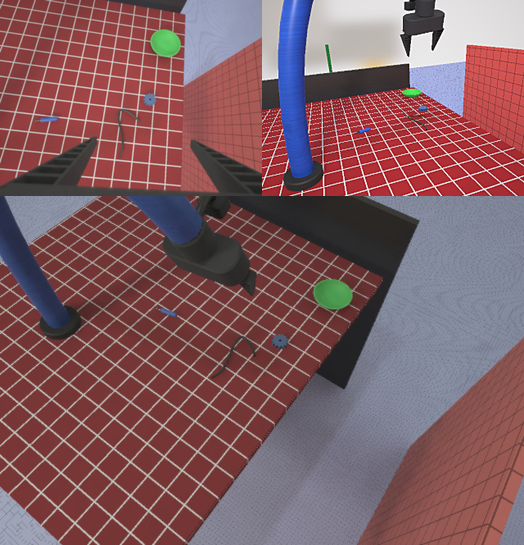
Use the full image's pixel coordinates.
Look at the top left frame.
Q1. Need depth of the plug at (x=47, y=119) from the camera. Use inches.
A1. About 13.7 in

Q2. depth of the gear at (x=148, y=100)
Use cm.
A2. About 38.2 cm

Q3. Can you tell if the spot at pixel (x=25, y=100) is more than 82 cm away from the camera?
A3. No

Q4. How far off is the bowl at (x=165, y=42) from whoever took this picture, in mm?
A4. About 436 mm

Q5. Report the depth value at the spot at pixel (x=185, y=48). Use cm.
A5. About 132.4 cm

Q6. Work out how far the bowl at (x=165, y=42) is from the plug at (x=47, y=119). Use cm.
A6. About 41.9 cm

